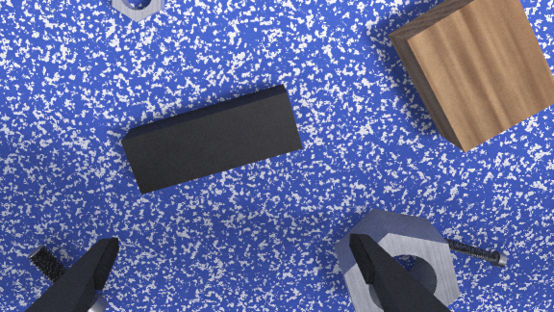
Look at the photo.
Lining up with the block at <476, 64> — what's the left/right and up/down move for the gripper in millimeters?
78 to the right, then 63 up
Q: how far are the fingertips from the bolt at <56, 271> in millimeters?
73
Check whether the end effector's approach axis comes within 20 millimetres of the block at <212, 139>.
No.
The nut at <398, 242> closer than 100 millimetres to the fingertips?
Yes.
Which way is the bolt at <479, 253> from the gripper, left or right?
right
